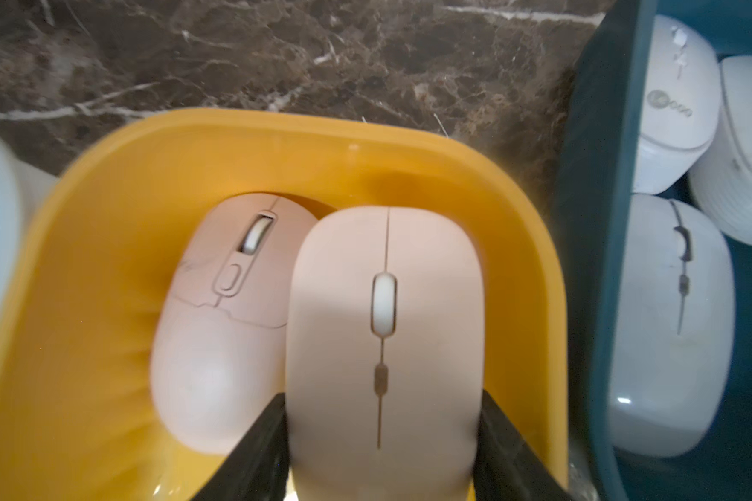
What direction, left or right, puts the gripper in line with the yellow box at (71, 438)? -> For alignment with the yellow box at (71, 438), the direction of travel is left.
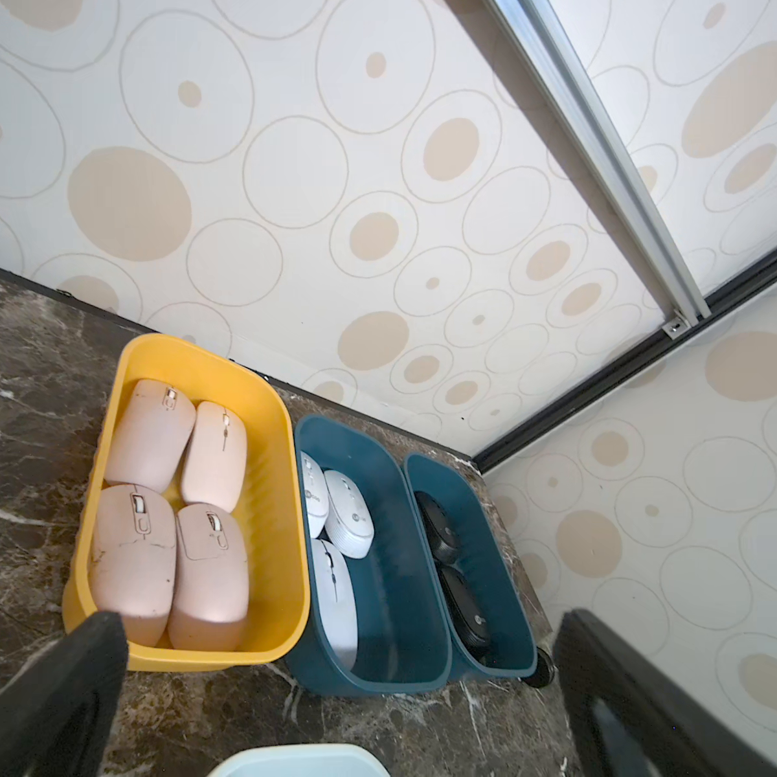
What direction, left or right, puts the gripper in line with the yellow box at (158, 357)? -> For alignment with the yellow box at (158, 357), the direction of travel is left.
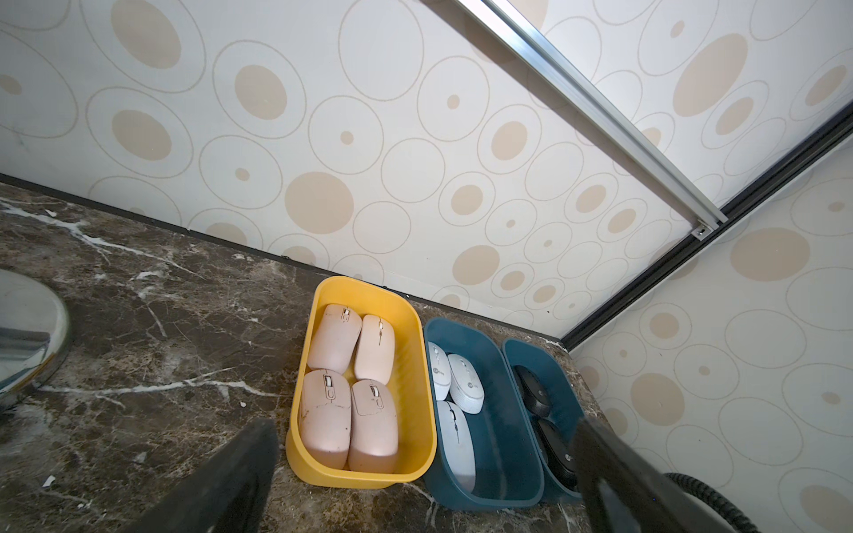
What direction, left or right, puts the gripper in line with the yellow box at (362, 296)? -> For alignment with the yellow box at (362, 296), the direction of travel is left.
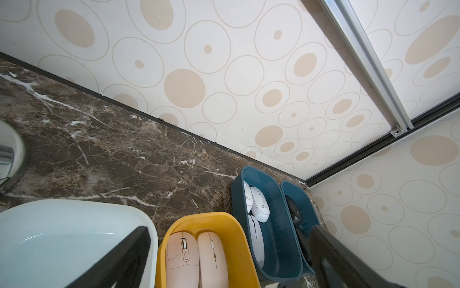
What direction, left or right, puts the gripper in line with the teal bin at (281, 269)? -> For alignment with the teal bin at (281, 269), the direction of travel is right.
